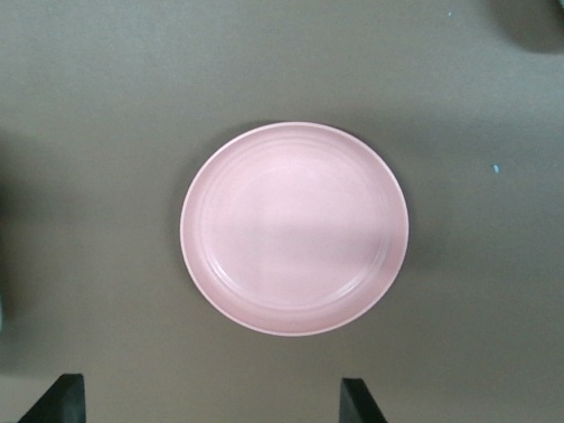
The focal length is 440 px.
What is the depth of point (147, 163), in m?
0.39
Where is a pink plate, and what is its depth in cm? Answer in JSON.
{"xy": [293, 227], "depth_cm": 40.2}
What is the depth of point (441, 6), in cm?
33.3
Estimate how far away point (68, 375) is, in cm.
14.8
